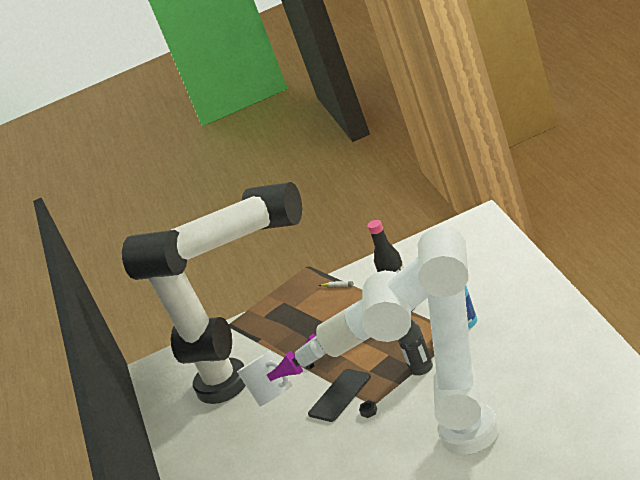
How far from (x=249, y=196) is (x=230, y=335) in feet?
1.020

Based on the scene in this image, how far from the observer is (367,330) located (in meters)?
2.342

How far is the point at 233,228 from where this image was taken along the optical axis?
9.191ft

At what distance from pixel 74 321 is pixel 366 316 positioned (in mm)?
578

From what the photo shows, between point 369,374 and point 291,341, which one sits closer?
point 369,374

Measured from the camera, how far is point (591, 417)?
8.193 ft

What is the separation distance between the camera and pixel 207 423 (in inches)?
112.92

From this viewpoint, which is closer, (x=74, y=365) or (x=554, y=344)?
(x=74, y=365)

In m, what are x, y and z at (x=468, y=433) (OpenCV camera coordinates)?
(0.283, 0.368, 2.518)

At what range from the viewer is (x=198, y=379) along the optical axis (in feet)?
9.688

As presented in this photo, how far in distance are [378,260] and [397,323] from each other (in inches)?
22.66

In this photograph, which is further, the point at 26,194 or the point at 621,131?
the point at 26,194

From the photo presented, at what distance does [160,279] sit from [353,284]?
1.828ft

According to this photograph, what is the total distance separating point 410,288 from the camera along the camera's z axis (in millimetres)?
2327

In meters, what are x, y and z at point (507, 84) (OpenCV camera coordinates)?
(0.720, -0.597, 5.083)

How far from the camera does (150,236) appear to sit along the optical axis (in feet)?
8.938

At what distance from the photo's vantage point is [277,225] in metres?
2.864
